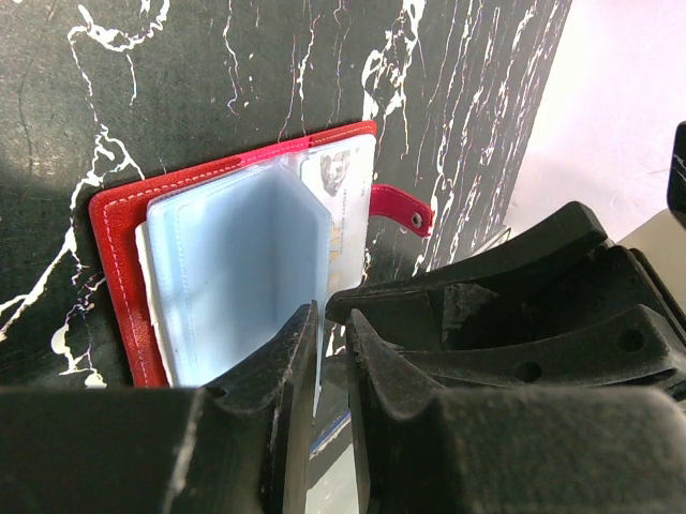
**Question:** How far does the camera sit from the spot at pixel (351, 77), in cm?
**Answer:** Around 20.8 centimeters.

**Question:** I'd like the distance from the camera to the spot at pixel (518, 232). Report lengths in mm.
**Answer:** Around 768 millimeters.

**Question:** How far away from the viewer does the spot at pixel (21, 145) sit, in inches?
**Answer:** Around 4.0 inches.

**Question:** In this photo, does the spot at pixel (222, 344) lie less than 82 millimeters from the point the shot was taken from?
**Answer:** No.

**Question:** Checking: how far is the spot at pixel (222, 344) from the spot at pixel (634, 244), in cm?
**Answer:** Around 17.7 centimeters.

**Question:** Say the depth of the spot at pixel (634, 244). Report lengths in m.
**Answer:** Around 0.175 meters.

